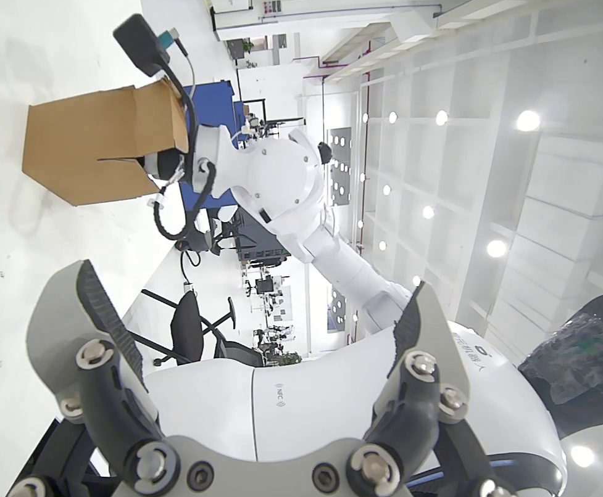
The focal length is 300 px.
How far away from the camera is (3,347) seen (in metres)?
0.21

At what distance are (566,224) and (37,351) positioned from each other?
475.9 cm

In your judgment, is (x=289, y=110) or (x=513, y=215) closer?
(x=513, y=215)

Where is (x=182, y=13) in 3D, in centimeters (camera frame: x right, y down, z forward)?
(-155.9, -312.0, 381.1)

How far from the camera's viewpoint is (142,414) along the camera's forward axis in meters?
0.07

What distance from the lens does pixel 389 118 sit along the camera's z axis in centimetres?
611.9

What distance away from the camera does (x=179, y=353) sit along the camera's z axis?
4.622ft

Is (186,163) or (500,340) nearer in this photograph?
(186,163)

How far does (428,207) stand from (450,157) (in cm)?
84.6

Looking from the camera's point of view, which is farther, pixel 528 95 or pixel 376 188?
pixel 376 188

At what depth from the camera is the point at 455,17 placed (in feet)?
13.67

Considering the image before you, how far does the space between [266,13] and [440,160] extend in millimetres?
3840

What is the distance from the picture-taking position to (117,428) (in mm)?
59

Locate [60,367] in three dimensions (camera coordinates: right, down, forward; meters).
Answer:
(-0.064, 0.032, 0.068)

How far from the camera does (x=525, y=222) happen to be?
13.492ft

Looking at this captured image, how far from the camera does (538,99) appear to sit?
3.73 metres

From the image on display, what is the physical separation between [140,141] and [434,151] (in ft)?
18.44
